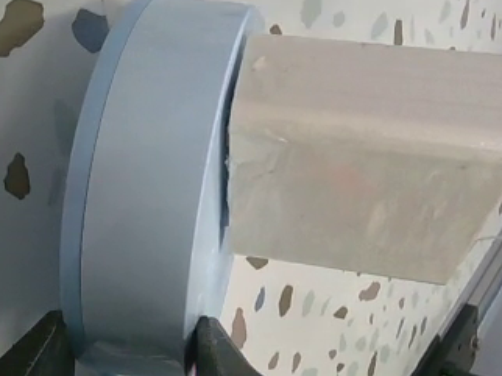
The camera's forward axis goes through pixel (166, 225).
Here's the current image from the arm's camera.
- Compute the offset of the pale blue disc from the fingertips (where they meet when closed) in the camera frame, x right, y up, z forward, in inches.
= (0.1, 1.5, -1.2)
